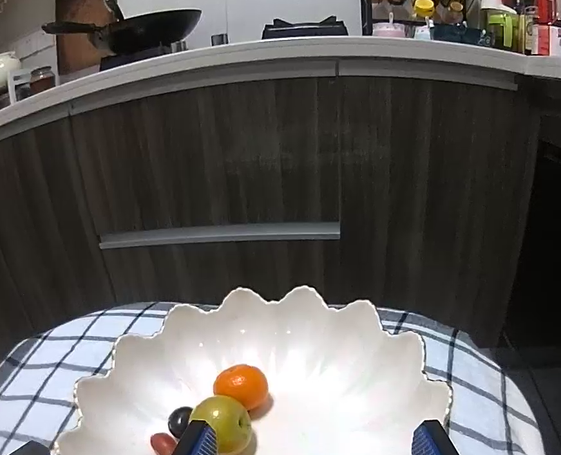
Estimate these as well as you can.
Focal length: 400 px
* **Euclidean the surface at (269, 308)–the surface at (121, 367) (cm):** 15
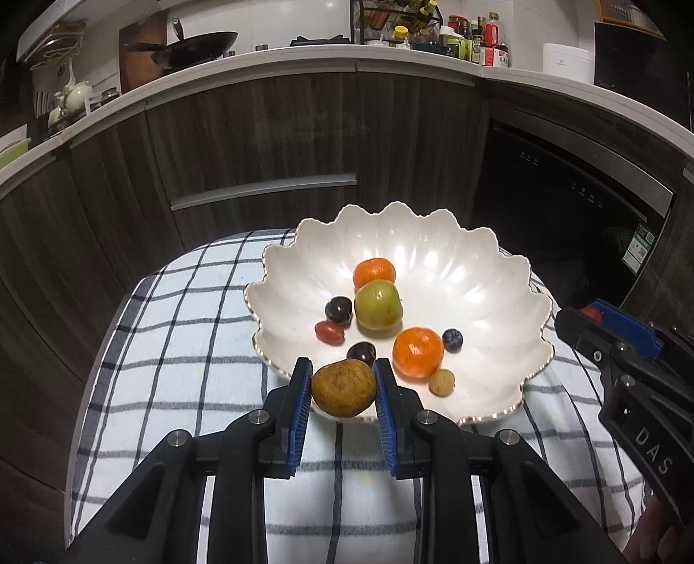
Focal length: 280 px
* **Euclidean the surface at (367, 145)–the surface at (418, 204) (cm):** 27
